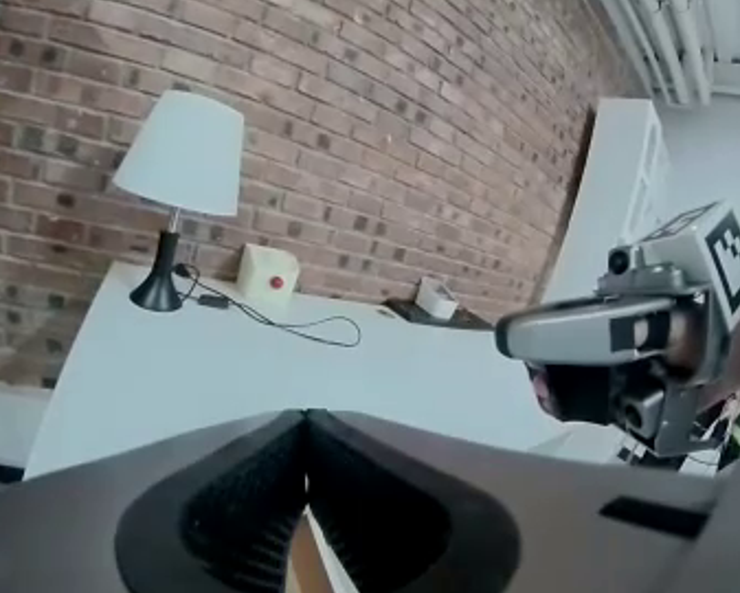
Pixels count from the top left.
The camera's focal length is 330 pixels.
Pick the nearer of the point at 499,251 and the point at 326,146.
It's the point at 326,146.
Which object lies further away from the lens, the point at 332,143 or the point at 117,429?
The point at 332,143, by depth.
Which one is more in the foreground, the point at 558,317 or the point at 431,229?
It looks like the point at 558,317 is nearer.
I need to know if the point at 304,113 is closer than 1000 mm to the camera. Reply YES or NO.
YES
